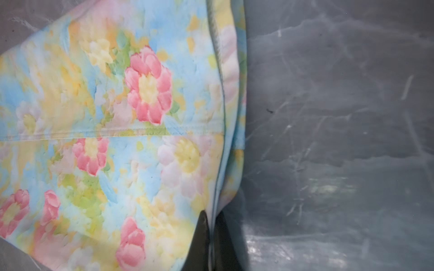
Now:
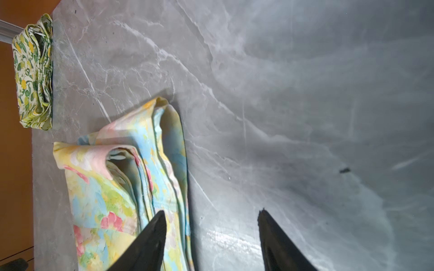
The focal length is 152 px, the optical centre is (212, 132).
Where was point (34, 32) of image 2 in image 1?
out of view
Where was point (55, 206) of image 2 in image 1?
out of view
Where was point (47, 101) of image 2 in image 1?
out of view
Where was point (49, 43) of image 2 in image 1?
out of view
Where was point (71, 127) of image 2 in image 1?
out of view
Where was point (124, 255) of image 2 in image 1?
on the gripper
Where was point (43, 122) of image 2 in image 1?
out of view
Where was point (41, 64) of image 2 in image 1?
out of view
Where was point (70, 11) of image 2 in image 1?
out of view
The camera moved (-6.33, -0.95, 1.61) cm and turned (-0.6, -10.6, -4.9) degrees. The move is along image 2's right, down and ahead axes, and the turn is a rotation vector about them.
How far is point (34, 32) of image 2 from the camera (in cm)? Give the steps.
In image 1: out of view, so can't triangulate
Depth ≈ 34.2 cm
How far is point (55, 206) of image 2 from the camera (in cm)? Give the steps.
In image 1: out of view, so can't triangulate
Depth ≈ 36.0 cm
